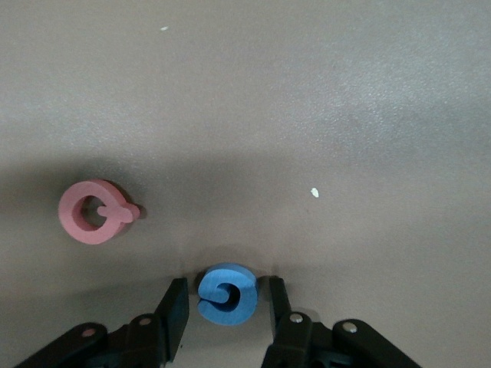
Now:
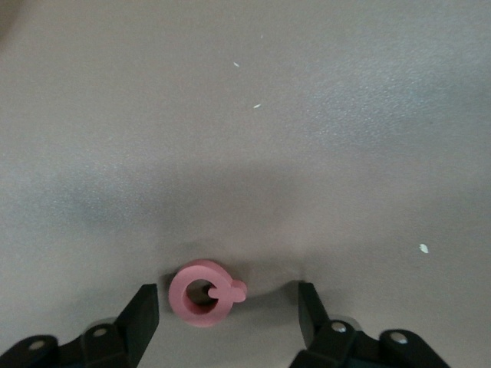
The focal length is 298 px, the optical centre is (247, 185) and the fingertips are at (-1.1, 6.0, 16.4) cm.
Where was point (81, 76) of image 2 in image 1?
out of view
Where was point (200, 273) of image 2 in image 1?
[92, 189]
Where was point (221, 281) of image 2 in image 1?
[110, 200]
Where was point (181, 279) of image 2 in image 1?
[74, 191]
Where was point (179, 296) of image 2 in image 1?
[68, 207]
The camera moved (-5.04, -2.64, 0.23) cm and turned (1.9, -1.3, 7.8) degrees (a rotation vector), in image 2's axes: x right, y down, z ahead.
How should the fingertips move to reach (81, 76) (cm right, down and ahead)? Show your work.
Match in image 1: out of view, so can't triangulate
Depth ≈ 14.9 cm
Right of the camera = (x − centre x) × depth ÷ focal length = (81 − 247) × 14.9 ÷ 298 = -8.3 cm
Down from the camera = (y − centre y) × depth ÷ focal length = (76 − 185) × 14.9 ÷ 298 = -5.5 cm
Offset = (right, down, depth) − fingertips = (-8.3, -5.5, 14.9) − (-1.1, 6.0, 16.4) = (-7.2, -11.5, -1.5) cm
Between the fingers? no
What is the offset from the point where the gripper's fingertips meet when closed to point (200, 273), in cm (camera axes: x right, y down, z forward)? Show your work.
Match in image 1: (92, 189)
Lens distortion: small
Without the rotation = (92, 189) rotated by (-1.9, 1.3, -7.8) degrees = (103, 219)
Disparity in x = 103 − 200 = -97 px
Pixels from centre = 103 − 247 = -144 px
Depth = (focal length × move right − pixels from centre × move ahead) ÷ disparity = (298 × (-5.04) − (-144) × 0.23) ÷ (-97) = (-1501.92 − (-33.12)) ÷ (-97) = -1468.8 ÷ (-97) = 15.1 cm
Right of the camera = (x − centre x) × depth ÷ focal length = (200 − 247) × 15.1 ÷ 298 = -2.4 cm
Down from the camera = (y − centre y) × depth ÷ focal length = (273 − 185) × 15.1 ÷ 298 = 4.5 cm
Offset = (right, down, depth) − fingertips = (-2.4, 4.5, 15.1) − (-1.1, 6.0, 16.4) = (-1.3, -1.5, -1.3) cm
Between the fingers? maybe
